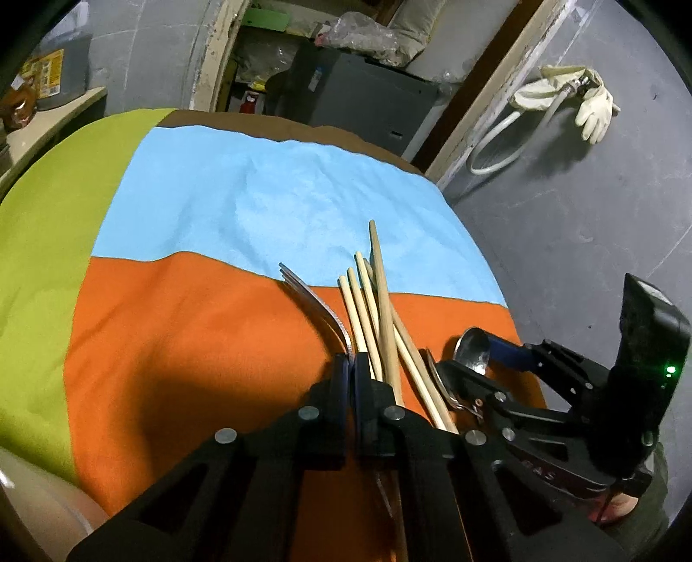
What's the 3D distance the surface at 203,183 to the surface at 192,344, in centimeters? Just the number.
10.8
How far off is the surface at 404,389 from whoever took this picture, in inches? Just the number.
5.4
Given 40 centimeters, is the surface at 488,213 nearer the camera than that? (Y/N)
N
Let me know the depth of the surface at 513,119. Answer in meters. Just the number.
0.474
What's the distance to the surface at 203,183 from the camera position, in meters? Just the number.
0.147
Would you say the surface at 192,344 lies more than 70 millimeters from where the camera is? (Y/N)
Y
